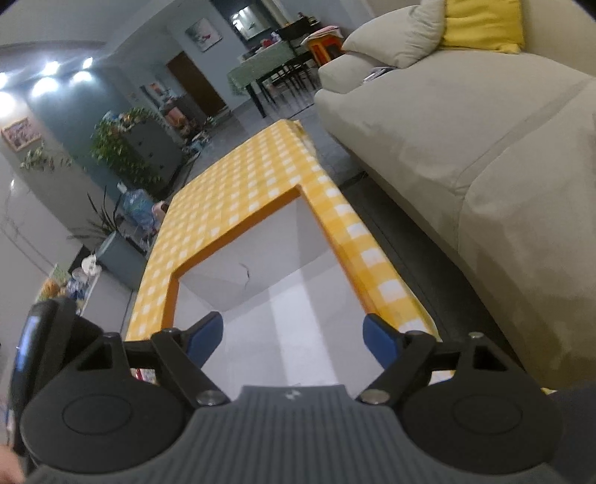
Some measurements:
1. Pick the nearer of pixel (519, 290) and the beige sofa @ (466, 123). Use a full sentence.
Between pixel (519, 290) and the beige sofa @ (466, 123), the one that comes first in depth is pixel (519, 290).
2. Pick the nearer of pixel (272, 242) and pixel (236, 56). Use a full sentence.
Between pixel (272, 242) and pixel (236, 56), the one that comes first in depth is pixel (272, 242).
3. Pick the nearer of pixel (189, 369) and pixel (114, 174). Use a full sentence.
Between pixel (189, 369) and pixel (114, 174), the one that comes first in depth is pixel (189, 369).
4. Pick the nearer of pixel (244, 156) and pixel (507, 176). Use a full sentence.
Between pixel (244, 156) and pixel (507, 176), the one that comes first in depth is pixel (507, 176).
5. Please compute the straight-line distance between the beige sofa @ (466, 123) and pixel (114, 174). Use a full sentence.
The straight-line distance between the beige sofa @ (466, 123) and pixel (114, 174) is 126 inches.
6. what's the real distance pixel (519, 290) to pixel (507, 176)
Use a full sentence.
Going straight from pixel (519, 290) to pixel (507, 176) covers 7 inches.
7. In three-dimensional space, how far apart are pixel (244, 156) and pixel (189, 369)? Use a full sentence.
From pixel (244, 156) to pixel (189, 369) it is 37 inches.
